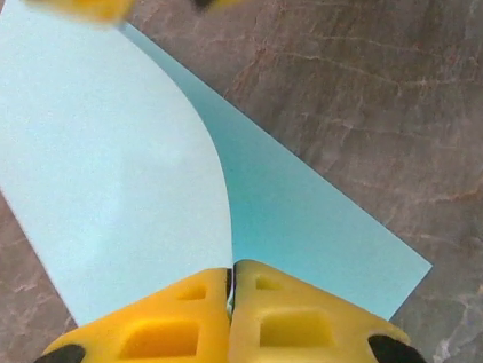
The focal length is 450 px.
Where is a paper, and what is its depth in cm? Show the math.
Pixel: (99, 152)
Endpoints: (73, 315), (236, 110)
Span in pixels = √((236 − 73)² + (315 − 110)²) = 262 px
True span ≈ 9.9 cm
Depth = focal length × true span / span in pixels = 450 × 9.9 / 262 = 17.0 cm
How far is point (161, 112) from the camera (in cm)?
17.1
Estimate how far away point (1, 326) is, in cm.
18.5
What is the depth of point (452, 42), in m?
0.127
